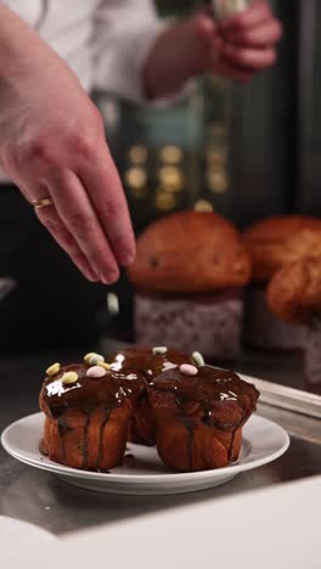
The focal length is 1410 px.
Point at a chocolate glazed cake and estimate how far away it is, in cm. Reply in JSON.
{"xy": [200, 416], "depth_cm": 97.8}
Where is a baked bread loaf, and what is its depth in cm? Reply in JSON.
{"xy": [191, 285], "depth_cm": 131.8}
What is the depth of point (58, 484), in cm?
98.1
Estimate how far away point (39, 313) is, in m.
1.430
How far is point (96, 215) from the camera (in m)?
1.027
